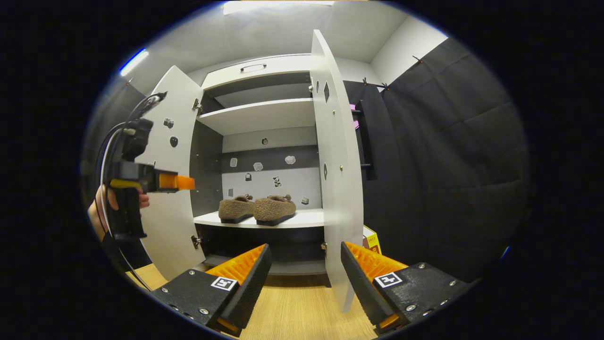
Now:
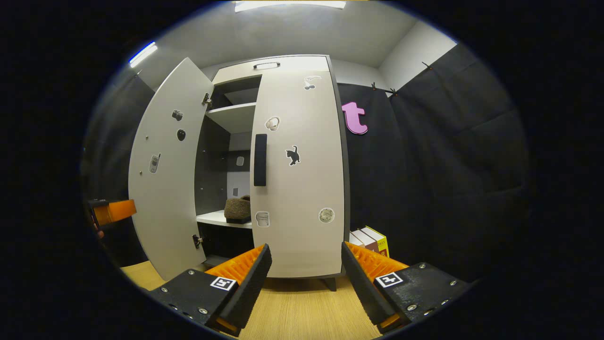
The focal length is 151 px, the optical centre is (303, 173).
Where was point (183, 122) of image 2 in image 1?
[175, 129]
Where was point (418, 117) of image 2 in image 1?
[410, 111]
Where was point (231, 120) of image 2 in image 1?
[223, 122]
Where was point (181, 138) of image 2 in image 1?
[174, 144]
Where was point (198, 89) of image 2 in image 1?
[188, 95]
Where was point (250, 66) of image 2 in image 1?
[237, 69]
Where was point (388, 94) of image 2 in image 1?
[379, 89]
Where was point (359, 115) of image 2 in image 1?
[352, 111]
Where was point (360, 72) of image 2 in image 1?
[352, 68]
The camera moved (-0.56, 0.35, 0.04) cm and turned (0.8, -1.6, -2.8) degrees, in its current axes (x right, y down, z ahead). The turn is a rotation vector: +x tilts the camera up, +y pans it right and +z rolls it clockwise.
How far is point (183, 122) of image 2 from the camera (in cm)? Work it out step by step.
Same point in image 1: (175, 129)
Lens distortion: too large to triangulate
Depth by eye ≈ 35.9 cm
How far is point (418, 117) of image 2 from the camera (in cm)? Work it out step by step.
Same point in image 1: (410, 111)
Lens distortion: too large to triangulate
Depth by eye ≈ 71.7 cm
